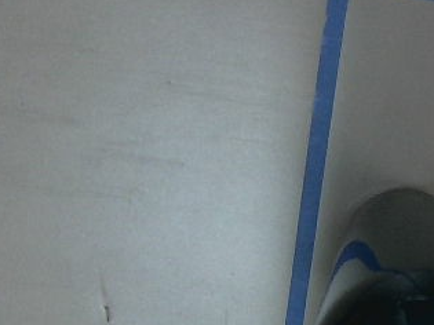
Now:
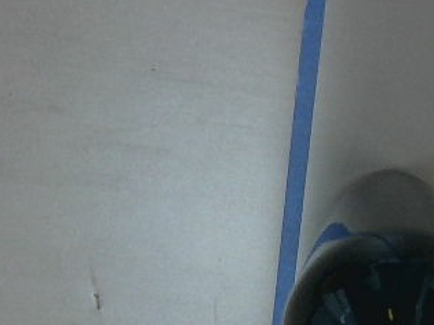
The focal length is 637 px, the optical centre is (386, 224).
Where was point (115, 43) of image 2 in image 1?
[130, 55]
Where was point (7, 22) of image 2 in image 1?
[21, 32]
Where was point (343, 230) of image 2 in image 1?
[368, 259]
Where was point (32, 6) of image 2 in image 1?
[47, 16]
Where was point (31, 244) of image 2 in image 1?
[41, 255]
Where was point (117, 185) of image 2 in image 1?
[130, 197]
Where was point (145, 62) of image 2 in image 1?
[161, 75]
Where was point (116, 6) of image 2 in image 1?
[132, 18]
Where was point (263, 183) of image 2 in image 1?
[278, 199]
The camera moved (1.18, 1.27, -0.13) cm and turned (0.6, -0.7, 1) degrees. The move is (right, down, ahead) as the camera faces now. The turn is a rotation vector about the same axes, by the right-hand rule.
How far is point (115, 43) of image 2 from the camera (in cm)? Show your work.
Same point in image 1: (130, 55)
Lens distortion: small
Without the rotation = (130, 55) rotated by (-0.6, 0.7, -1) degrees = (137, 67)
Disparity in y = 67 − 43 = 24 px
Pixels from centre = 67 − 224 = -157 px
Depth = (focal length × move down − pixels from centre × move ahead) ÷ disparity = (637 × 1.27 − (-157) × (-0.13)) ÷ 24 = (808.99 − 20.41) ÷ 24 = 788.58 ÷ 24 = 32.9 cm
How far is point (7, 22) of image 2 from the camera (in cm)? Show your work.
Same point in image 1: (21, 32)
Lens distortion: small
Without the rotation = (21, 32) rotated by (-0.6, 0.7, -1) degrees = (29, 47)
Disparity in y = 47 − 22 = 25 px
Pixels from centre = 47 − 224 = -177 px
Depth = (focal length × move down − pixels from centre × move ahead) ÷ disparity = (637 × 1.27 − (-177) × (-0.13)) ÷ 25 = (808.99 − 23.01) ÷ 25 = 785.98 ÷ 25 = 31.4 cm
